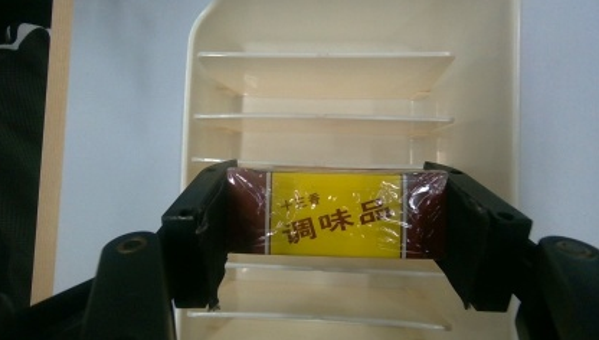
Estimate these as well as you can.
Which is the far one, point (33, 213) or the seasoning box @ (337, 215)?

point (33, 213)

Find the depth of point (138, 182). Give it in centimetres. Leave out the unit.

21.8

How far is point (460, 261) from where the picture was taken (centimetres)? Leave out the unit.

7.7

Measure point (53, 228) to the seasoning box @ (337, 215), straight line. Give it in centimetres. Leave out the unit.

25.6

If you measured from the camera, would point (210, 153) or point (12, 147) be closer?

point (210, 153)

hey which is further back, point (313, 189) or point (53, 228)

point (53, 228)

For the log: distance between point (12, 147) and point (210, 153) (centimetres)? Leave out the unit.

18.3

